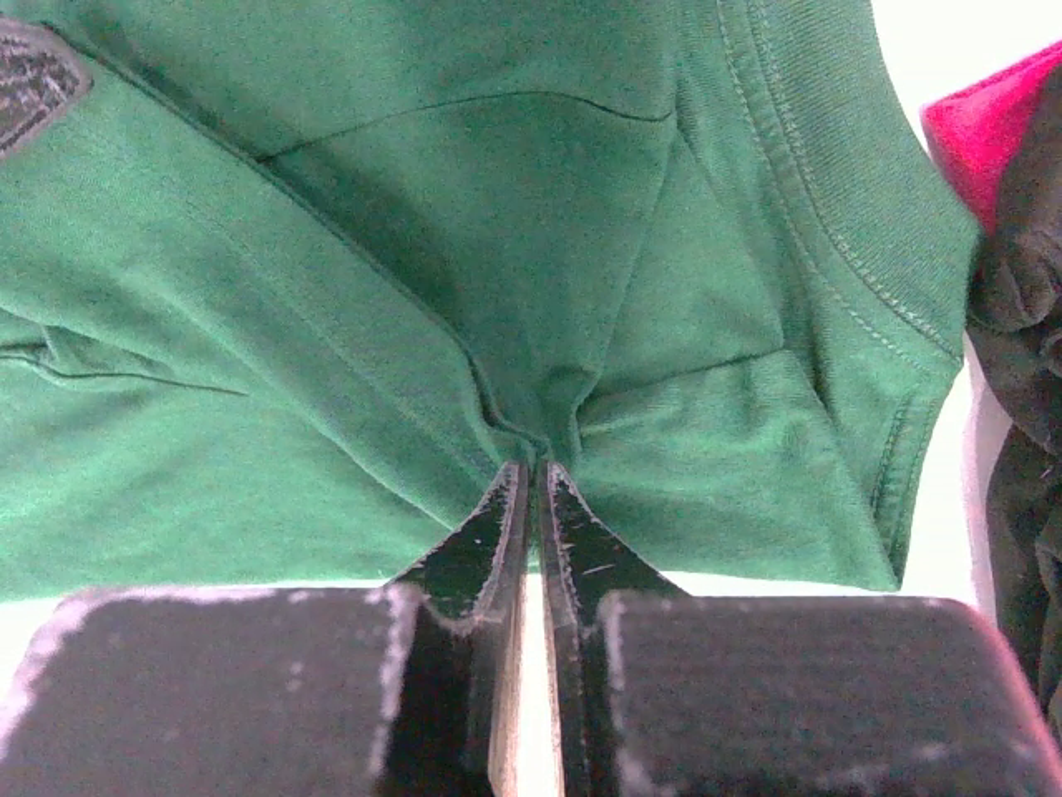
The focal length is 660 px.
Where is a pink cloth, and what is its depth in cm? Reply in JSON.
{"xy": [974, 125], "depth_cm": 14.2}
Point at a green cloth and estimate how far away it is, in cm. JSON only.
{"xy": [349, 256], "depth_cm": 17.7}
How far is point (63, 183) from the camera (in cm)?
18.0
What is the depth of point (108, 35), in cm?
17.0
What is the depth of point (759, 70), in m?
0.15
